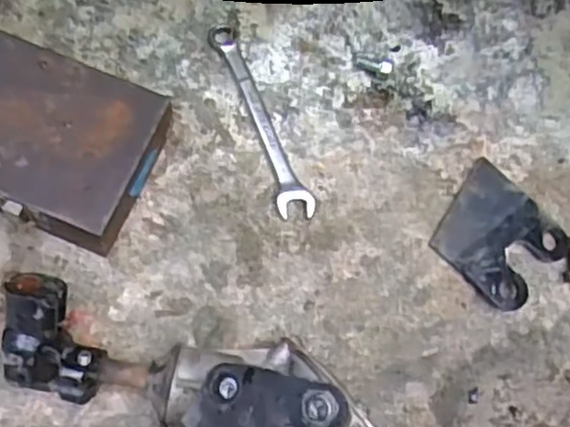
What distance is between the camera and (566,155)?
572 mm

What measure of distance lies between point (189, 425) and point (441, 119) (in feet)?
1.021

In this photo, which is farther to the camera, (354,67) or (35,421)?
(354,67)

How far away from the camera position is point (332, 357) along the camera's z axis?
501 mm

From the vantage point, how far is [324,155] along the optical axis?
54.7 cm

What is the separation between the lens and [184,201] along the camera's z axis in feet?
1.712

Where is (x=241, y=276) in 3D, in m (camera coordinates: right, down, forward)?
(-0.031, 0.045, 0.507)

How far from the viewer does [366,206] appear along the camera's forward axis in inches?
21.10

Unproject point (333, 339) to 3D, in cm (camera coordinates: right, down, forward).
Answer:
(3.4, 8.7, 50.0)

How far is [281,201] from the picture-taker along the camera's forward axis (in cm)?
52.4

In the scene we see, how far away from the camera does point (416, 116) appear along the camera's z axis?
570mm

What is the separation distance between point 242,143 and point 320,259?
0.107 meters

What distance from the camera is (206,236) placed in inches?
20.30

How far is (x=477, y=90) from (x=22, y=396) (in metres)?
0.411

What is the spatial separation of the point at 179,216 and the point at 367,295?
0.147 m

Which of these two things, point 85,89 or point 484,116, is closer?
point 85,89

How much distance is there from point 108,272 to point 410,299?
21.5 cm

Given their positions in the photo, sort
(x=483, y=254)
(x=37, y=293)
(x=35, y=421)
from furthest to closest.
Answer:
(x=483, y=254) → (x=35, y=421) → (x=37, y=293)

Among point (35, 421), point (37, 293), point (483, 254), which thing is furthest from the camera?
point (483, 254)

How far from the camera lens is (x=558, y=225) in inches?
21.83

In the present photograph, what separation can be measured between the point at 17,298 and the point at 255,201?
0.186m

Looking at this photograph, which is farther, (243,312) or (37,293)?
(243,312)

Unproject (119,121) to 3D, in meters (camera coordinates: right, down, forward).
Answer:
(-0.111, -0.061, 0.475)
